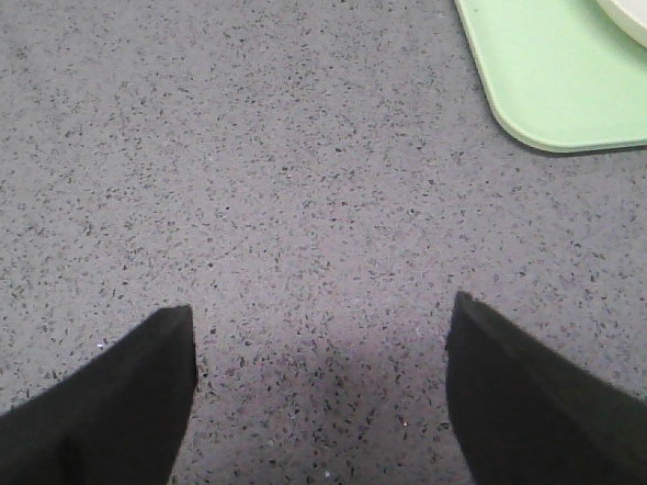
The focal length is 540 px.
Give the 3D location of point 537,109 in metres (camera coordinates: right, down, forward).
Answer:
(0.122, -0.076, 0.304)

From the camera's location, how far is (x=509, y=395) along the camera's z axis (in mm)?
90

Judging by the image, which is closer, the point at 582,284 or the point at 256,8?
the point at 582,284

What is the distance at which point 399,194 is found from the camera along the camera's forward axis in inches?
11.05

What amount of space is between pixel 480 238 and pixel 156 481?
0.210 m

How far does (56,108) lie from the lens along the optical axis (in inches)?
11.96

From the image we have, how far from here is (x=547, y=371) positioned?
0.085m

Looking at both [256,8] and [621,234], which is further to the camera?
[256,8]

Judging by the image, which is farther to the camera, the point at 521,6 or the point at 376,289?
the point at 521,6

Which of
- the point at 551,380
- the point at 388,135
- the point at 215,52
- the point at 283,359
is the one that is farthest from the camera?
the point at 215,52

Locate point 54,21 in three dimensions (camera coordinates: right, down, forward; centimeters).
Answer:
(-17.0, -14.0, 33.4)

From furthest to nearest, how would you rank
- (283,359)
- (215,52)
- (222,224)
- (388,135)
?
(215,52) → (388,135) → (222,224) → (283,359)

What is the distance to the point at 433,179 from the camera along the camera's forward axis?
285 mm

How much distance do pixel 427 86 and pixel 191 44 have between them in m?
0.146

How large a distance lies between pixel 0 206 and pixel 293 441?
0.189 meters

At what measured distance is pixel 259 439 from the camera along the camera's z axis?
22.9 centimetres

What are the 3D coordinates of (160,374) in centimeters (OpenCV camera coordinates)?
(-2.8, 2.3, 9.5)

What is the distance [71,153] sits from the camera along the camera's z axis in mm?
290

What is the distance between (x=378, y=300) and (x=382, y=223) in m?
0.041

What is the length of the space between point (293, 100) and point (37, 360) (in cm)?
18.5

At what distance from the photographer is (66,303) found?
0.254 metres

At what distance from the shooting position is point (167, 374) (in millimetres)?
98
